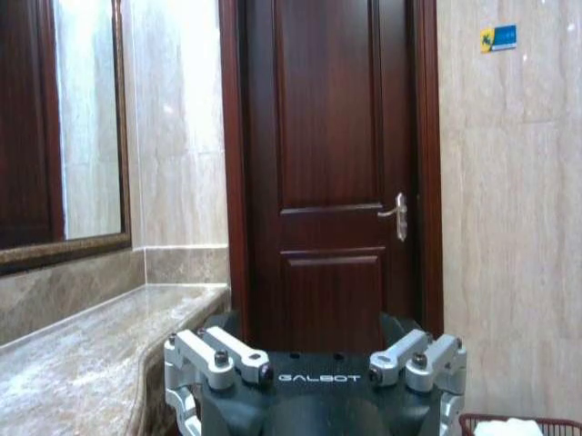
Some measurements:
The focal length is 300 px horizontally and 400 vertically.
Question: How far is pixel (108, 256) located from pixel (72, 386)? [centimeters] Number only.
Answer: 58.8

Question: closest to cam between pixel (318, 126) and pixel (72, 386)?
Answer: pixel (72, 386)

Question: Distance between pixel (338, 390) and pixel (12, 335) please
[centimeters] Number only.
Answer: 92.0

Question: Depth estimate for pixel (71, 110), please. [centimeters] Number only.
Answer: 124.8

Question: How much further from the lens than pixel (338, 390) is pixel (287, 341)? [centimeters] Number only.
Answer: 115.3

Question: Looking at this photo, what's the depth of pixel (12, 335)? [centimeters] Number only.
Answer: 70.1

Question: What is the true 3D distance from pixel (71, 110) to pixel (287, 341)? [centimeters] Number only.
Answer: 118.5

